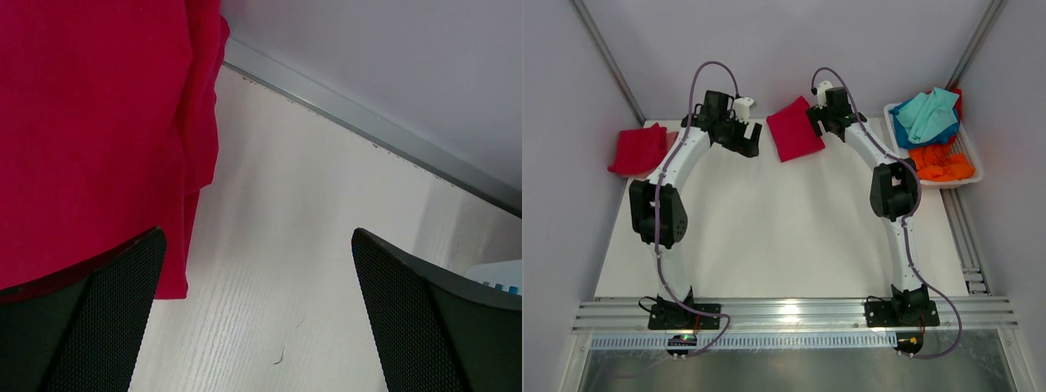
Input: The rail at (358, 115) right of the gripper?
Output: Yep.
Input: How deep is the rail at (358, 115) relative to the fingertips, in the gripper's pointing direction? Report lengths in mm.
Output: 168 millimetres.
